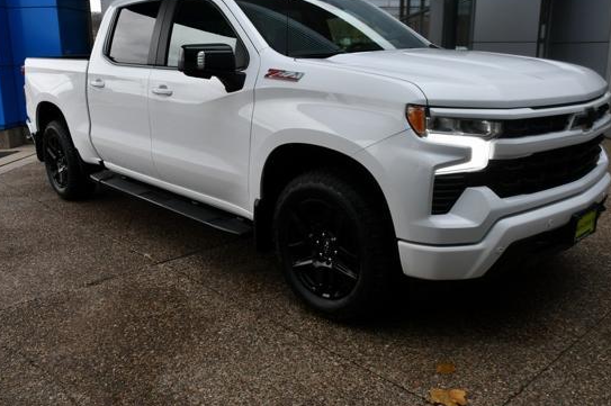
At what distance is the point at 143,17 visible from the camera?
4789 millimetres

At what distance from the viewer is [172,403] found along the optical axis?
282 centimetres

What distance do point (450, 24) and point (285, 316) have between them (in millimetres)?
12054

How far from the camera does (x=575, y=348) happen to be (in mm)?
3264

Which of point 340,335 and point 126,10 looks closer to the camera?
point 340,335

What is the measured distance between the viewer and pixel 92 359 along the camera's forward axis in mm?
3188

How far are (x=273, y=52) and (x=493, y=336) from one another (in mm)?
2042

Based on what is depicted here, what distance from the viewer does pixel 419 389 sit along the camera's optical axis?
2.91 metres

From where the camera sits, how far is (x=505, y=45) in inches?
509

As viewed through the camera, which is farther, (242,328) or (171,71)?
(171,71)

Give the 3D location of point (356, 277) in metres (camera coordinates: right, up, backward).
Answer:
(0.27, -0.40, -3.30)

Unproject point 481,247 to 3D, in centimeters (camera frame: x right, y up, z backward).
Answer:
(82, -21, -290)

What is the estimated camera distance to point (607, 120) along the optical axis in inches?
145

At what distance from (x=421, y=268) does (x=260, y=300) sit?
1.28 metres

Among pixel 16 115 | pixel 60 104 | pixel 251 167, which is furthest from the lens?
pixel 16 115

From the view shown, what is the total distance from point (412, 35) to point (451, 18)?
33.8ft

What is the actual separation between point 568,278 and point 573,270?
0.16 m

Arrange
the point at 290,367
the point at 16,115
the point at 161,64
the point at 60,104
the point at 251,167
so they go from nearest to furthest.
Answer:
the point at 290,367 < the point at 251,167 < the point at 161,64 < the point at 60,104 < the point at 16,115

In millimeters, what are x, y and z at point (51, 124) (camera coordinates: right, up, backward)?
(-2532, 784, -6037)

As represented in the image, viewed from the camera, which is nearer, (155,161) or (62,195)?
(155,161)

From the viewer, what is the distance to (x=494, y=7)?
1267 centimetres

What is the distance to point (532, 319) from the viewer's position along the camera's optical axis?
3.58 metres

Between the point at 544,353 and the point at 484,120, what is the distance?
128cm
